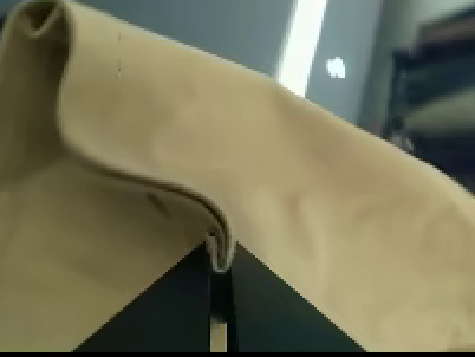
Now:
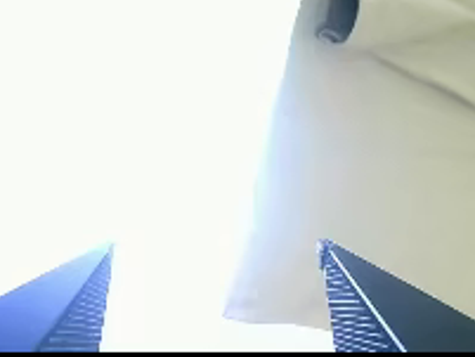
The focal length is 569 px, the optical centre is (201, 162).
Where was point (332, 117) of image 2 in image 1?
out of view
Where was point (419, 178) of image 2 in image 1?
out of view
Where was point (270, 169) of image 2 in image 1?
out of view
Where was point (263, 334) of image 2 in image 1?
out of view
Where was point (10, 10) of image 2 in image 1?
out of view
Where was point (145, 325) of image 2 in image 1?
out of view
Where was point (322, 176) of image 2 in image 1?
out of view
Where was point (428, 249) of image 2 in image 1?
out of view
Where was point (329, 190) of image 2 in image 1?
out of view
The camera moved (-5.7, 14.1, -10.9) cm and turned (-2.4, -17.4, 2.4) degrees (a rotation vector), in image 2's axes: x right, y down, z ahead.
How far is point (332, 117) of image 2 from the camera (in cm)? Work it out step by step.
Same point in image 1: out of view, so can't triangulate
Depth ≈ 36.8 cm
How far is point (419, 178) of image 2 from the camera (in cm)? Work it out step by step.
Same point in image 1: out of view, so can't triangulate
Depth ≈ 39.9 cm
